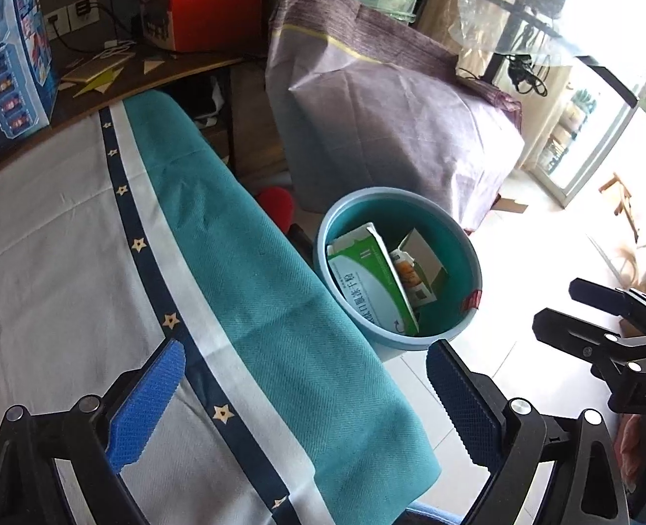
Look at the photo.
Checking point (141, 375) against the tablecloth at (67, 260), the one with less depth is point (141, 375).
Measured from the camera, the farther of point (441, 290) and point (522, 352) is point (522, 352).
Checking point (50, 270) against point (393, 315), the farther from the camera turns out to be point (393, 315).
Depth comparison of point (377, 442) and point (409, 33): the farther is point (409, 33).
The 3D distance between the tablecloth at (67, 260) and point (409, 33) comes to 0.751m.
